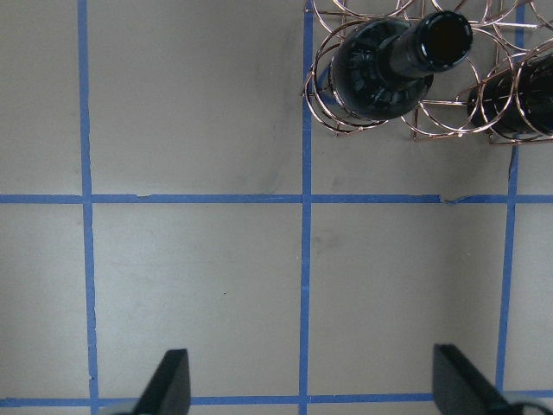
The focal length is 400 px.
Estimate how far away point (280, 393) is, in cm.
47.4
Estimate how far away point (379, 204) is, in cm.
45.5
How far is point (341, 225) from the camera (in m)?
0.456
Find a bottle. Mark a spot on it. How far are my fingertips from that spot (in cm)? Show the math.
Where the fingertips would meet: pixel (308, 355), depth ≈ 16.0 cm
Bottle: pixel (384, 64), depth ≈ 24.2 cm
Forward = object depth - fingertip depth = 24.2 - 16.0 = 8.2 cm
Right of the fingertips ≈ 5.2 cm
Down from the fingertips ≈ -14.5 cm
Distance = √(forward² + right² + down²) = √(8.2² + 5.2² + (-14.5)²) = 17.5 cm
